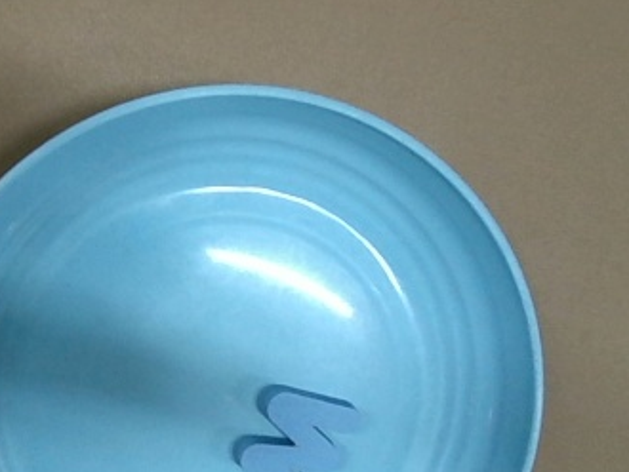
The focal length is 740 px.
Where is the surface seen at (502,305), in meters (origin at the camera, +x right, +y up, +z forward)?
(0.058, -0.022, 0.240)

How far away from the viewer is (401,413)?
0.251 metres

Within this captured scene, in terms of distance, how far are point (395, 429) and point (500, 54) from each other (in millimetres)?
130

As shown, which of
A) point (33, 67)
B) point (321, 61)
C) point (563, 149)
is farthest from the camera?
point (563, 149)

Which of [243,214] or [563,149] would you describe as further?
[563,149]

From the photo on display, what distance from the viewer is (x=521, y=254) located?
10.38 inches

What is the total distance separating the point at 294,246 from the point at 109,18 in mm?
91

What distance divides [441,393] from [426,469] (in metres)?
0.026

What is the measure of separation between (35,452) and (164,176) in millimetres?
97

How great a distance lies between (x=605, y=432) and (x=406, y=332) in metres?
0.090

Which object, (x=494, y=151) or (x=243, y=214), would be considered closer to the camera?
(x=243, y=214)

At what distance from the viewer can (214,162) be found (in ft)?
0.740

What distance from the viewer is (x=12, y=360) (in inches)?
8.54

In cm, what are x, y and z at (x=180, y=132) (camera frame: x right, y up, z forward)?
(-4.0, 3.1, 21.6)

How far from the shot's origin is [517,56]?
0.840 ft

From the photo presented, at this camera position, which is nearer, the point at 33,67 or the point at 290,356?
the point at 33,67

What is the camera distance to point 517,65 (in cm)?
25.7

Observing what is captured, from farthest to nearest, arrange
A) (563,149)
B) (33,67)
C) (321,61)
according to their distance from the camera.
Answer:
(563,149), (321,61), (33,67)

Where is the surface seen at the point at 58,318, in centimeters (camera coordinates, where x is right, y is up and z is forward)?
(-7.9, -2.6, 22.1)

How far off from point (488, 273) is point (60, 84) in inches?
5.70

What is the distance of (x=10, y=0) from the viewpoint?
0.213 m

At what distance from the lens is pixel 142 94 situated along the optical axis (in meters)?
0.226

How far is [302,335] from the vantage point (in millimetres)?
242
